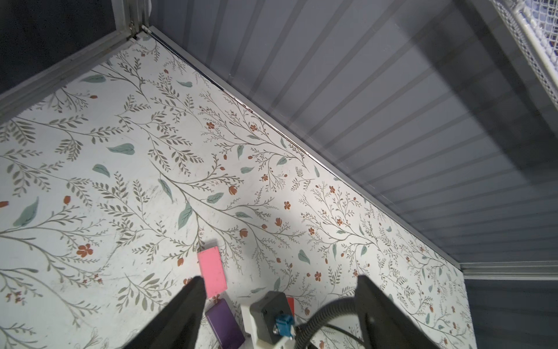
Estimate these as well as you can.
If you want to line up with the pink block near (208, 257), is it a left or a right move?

left

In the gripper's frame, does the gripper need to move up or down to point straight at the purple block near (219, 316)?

down

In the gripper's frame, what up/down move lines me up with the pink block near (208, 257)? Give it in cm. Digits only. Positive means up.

-14.1

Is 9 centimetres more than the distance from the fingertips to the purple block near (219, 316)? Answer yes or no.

no

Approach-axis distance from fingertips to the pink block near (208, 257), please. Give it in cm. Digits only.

14.0

